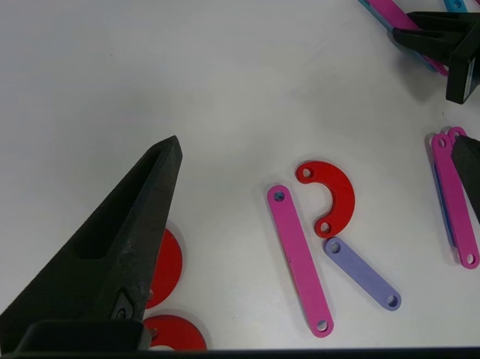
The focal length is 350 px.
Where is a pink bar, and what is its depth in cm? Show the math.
Position in the image: (287, 221)
Endpoints: (275, 185), (324, 336)
Span in the image = sqrt((324 - 275)^2 + (336 - 185)^2) = 159 px
Actual span: about 13.2 cm
Depth = focal length * actual span / span in the image = 350 * 13.2 / 159 = 29.1 cm
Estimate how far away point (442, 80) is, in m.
0.363
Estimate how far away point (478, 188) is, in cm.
10.9
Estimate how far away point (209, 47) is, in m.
0.318
